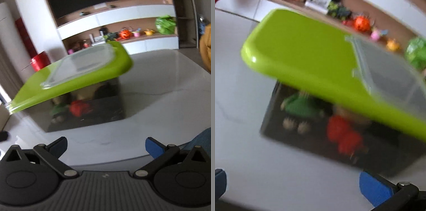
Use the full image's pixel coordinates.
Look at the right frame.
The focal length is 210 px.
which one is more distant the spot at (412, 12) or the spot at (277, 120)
The spot at (412, 12).
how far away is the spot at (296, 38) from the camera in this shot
Around 12.0 in.
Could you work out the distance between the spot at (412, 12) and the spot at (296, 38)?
Around 71.7 in.
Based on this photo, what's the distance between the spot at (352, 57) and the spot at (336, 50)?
Around 1.1 in.
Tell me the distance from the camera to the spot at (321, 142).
Around 13.5 in.
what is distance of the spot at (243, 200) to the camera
Around 10.3 in.
